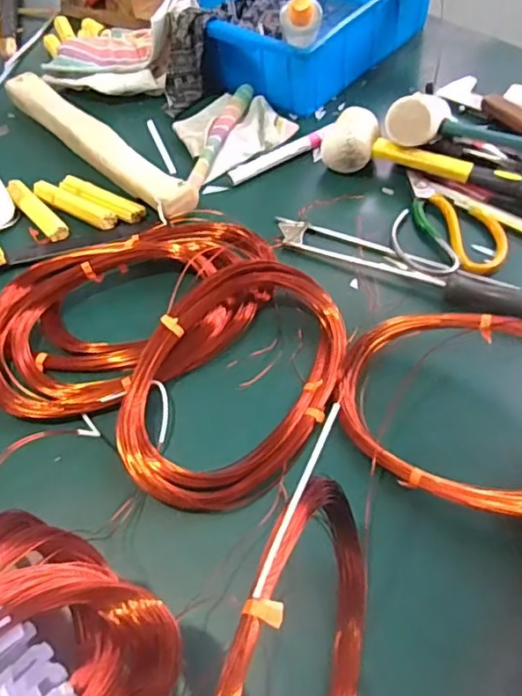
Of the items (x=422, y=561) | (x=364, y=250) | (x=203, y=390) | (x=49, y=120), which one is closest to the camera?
(x=422, y=561)

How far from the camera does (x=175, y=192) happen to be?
557 millimetres

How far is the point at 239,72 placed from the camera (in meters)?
0.671

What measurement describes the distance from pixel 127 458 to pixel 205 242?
20.9cm

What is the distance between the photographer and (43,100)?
0.671 meters

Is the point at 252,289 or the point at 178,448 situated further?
the point at 252,289

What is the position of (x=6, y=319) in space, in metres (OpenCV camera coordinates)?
(-0.207, -0.023, 0.472)

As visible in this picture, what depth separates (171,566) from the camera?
0.389 metres

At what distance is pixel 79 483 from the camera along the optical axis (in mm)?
435

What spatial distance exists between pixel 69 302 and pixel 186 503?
226 millimetres

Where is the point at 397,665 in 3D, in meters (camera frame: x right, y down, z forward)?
(0.078, 0.182, 0.340)

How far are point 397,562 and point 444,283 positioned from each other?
0.771 ft

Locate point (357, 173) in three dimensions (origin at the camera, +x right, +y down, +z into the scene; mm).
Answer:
(101, -181, 598)

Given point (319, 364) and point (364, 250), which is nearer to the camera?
point (319, 364)

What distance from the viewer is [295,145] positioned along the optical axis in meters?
0.617

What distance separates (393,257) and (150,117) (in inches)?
14.03

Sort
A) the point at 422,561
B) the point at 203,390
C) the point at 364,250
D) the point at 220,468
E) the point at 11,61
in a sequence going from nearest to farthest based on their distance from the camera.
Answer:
the point at 422,561, the point at 220,468, the point at 203,390, the point at 364,250, the point at 11,61

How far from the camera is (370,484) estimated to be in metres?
0.397

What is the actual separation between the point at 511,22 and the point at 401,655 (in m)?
1.515

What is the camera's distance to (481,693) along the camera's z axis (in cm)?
33.3

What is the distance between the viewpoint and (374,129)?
571 millimetres

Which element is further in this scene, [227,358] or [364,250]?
[364,250]

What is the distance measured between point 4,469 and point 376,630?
269mm
